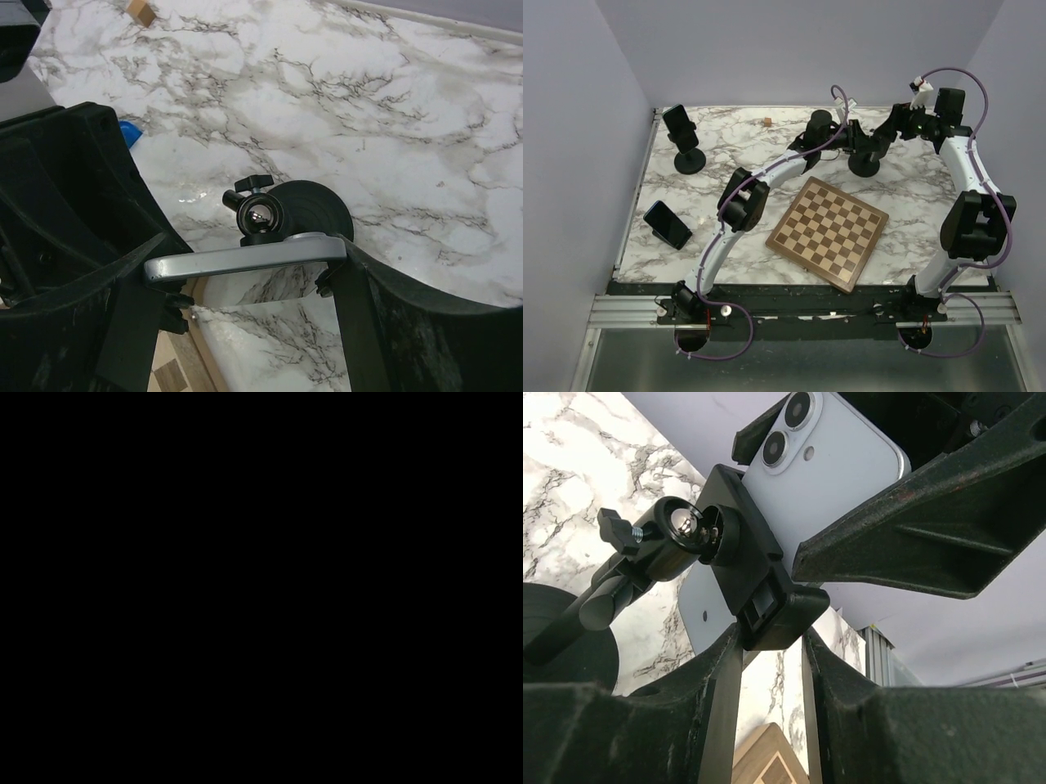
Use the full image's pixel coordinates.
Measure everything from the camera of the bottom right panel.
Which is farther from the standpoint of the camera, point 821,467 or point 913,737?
point 821,467

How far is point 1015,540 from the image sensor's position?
113 millimetres

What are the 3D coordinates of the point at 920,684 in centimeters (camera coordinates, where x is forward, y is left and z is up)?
(76.5, -32.0, -22.3)

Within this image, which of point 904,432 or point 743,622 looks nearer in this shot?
point 743,622

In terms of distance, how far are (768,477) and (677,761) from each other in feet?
0.405

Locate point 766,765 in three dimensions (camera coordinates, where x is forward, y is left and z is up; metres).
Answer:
(0.294, 0.019, -0.161)

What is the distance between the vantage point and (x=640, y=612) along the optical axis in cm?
29.5

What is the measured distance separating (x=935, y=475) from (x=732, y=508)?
0.078 m

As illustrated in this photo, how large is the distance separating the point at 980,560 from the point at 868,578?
0.154 feet

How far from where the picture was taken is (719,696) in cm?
6.9

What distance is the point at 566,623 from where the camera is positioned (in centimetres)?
17.4

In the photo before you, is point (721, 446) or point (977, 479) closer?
point (977, 479)

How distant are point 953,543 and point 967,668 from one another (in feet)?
2.431

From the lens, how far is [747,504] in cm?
13.7

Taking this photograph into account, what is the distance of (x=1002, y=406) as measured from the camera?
11.9 cm

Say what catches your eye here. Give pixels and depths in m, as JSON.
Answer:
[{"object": "phone", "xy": [827, 470], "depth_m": 0.118}]

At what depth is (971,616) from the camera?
0.617 m

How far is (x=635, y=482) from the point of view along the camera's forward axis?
1.166 ft
